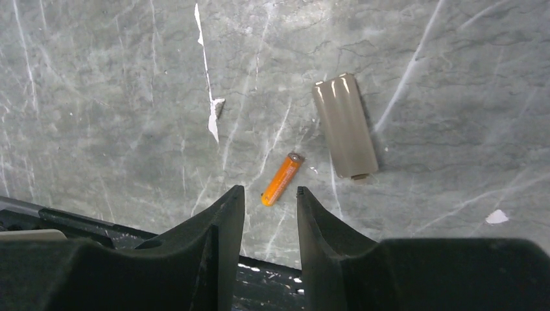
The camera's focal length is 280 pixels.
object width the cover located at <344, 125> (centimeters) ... 2.4
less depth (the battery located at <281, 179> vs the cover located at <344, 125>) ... cover
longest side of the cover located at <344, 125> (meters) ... 0.059
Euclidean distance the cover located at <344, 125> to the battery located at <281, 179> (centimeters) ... 5.6
